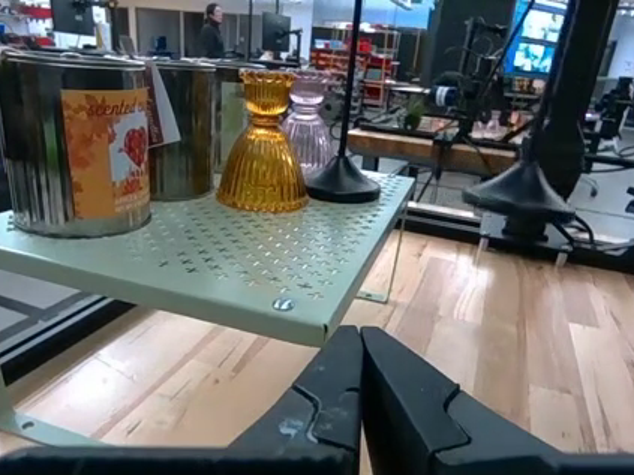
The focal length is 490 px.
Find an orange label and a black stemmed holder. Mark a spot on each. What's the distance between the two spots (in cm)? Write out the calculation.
Orange label: at (104, 113), depth ≈ 24.7 cm
Black stemmed holder: at (339, 185), depth ≈ 37.8 cm
Offset across the image ≈ 12.7 cm
Depth offset = 37.8 - 24.7 = 13.1 cm
Total distance = √(offset across the image² + depth offset²) = √(12.7² + 13.1²) = 18.2 cm
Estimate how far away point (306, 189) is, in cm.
37.0
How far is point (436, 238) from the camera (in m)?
0.71
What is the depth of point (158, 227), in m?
0.29
